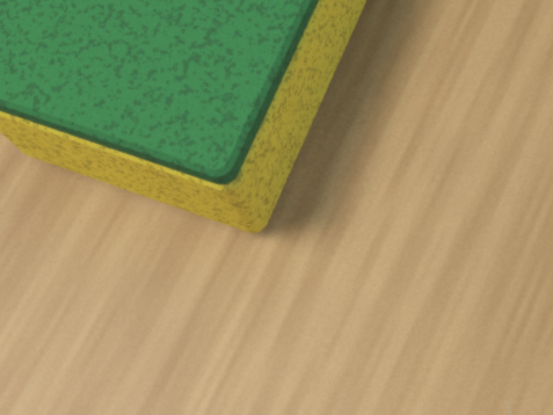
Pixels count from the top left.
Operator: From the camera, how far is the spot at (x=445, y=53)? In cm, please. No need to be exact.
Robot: 20 centimeters
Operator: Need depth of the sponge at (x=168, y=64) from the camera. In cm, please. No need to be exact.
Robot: 17 centimeters
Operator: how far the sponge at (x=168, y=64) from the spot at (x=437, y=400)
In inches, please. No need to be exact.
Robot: 3 inches
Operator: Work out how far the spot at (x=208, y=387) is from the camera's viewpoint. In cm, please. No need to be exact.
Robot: 18 centimeters
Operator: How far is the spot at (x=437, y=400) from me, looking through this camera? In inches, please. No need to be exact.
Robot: 7 inches
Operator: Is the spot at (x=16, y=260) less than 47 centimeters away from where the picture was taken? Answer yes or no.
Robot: Yes
